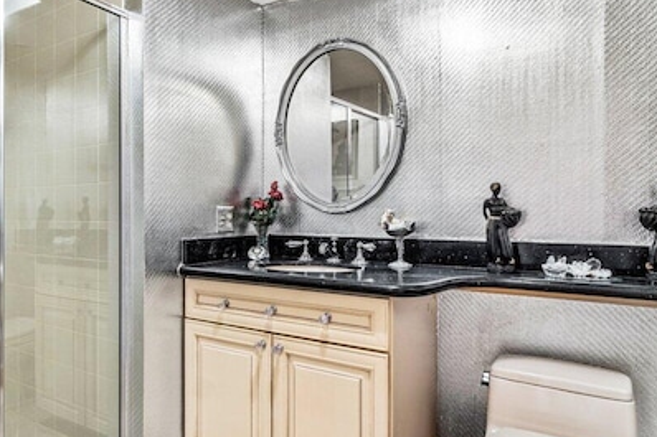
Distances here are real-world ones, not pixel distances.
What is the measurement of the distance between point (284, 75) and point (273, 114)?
0.70 feet

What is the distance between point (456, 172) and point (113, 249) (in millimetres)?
1473

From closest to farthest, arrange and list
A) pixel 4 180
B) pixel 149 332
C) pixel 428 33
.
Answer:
1. pixel 4 180
2. pixel 149 332
3. pixel 428 33

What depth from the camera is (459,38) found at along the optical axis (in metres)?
2.16

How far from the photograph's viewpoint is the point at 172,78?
2.02m

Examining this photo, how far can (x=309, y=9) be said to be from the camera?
8.18ft

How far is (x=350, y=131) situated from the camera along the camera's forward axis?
2377 mm

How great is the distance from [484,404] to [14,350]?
178cm

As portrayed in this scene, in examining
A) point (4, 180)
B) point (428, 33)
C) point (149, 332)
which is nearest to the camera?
point (4, 180)

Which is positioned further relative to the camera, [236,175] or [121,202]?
[236,175]

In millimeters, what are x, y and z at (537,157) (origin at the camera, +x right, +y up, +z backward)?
(800, 239, -2028)

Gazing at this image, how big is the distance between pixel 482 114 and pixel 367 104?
0.52 m

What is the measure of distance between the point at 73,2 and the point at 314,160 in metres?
1.26

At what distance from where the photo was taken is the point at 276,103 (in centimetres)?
257

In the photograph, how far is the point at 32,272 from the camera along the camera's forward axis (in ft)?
5.52

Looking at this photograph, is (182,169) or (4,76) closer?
(4,76)

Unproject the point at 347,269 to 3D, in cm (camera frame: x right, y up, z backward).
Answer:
(7, -22, -209)

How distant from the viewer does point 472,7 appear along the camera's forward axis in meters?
2.14

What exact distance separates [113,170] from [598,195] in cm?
186

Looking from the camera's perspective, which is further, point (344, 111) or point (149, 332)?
point (344, 111)

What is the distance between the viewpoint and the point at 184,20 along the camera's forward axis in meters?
2.10

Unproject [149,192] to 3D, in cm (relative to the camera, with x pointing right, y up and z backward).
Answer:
(-73, 11, -189)

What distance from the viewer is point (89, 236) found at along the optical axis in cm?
186
